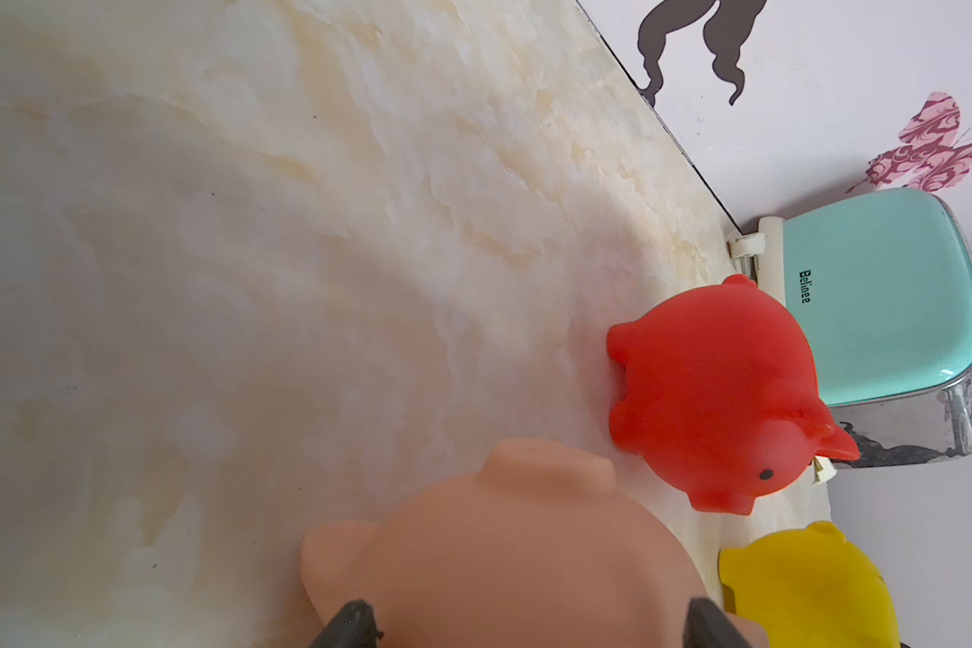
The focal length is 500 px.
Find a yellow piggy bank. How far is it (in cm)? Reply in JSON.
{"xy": [808, 586], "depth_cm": 33.0}
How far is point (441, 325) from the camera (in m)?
0.203
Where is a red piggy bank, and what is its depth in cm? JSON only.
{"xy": [720, 414], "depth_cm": 24.1}
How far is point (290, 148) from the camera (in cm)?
16.4
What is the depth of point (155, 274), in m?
0.128
